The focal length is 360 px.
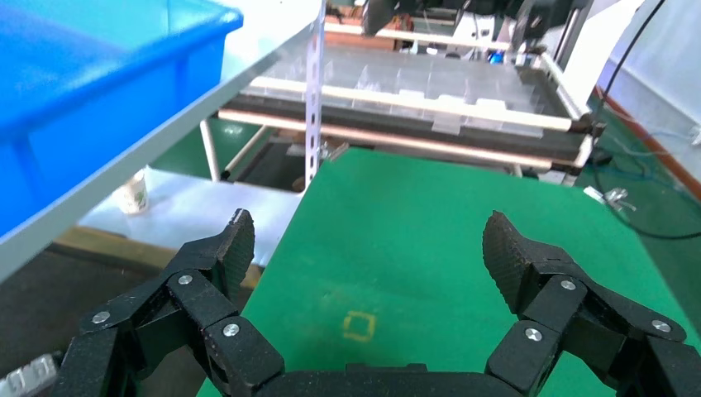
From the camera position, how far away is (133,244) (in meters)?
0.632

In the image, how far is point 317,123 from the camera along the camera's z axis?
67.6cm

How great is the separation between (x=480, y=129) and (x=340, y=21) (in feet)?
2.830

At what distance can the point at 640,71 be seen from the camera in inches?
109.76

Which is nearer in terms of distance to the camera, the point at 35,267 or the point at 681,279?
the point at 35,267

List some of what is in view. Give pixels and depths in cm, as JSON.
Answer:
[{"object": "small yellow square", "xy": [356, 325], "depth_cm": 47.5}]

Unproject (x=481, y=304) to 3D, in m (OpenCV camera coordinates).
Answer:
(0.186, 0.146, 0.513)

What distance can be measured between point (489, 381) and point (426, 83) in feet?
3.623

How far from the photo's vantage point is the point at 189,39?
0.244 m

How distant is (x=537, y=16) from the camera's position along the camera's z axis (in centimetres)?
23.0

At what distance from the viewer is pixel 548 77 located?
3.927ft

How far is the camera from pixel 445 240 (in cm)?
60.9

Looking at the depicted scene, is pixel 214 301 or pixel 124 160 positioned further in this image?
pixel 124 160

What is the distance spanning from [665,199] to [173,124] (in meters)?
2.805

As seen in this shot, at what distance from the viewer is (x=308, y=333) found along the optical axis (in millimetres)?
463

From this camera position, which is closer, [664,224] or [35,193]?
[35,193]

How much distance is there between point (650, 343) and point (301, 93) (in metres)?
1.012

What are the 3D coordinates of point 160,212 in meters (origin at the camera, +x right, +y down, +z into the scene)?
(-0.392, 0.021, 0.736)
